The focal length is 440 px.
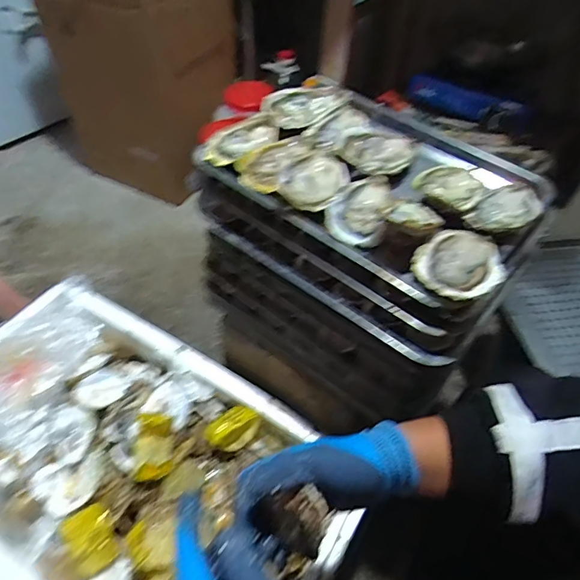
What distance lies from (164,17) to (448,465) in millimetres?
1147

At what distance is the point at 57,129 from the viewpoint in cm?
159.6

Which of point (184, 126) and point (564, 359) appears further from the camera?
point (184, 126)

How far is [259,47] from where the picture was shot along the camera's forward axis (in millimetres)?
1524

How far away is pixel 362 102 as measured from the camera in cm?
70.8

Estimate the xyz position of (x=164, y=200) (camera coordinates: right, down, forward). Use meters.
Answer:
(-0.416, -0.297, 1.470)

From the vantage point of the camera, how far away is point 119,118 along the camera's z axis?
4.298 feet

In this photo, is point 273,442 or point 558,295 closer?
point 273,442

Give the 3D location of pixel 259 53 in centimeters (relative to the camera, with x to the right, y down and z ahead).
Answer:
(-10.5, -82.2, 154.7)

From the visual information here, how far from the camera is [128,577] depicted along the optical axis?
0.532 m

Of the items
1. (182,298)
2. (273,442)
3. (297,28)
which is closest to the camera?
(273,442)

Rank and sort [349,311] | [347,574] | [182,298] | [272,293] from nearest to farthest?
[349,311]
[272,293]
[347,574]
[182,298]

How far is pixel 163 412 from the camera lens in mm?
690

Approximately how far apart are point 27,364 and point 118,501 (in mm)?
287

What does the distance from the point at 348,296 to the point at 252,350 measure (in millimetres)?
248

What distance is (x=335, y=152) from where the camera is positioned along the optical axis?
1.935ft

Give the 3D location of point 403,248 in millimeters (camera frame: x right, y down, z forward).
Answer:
(128, -47, 503)

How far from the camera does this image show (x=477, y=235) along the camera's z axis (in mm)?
497

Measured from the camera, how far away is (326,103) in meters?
0.672

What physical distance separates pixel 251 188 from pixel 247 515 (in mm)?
361

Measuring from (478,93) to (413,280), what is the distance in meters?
1.083

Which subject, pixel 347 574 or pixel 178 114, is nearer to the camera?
pixel 347 574

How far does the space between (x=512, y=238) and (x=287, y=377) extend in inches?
14.60
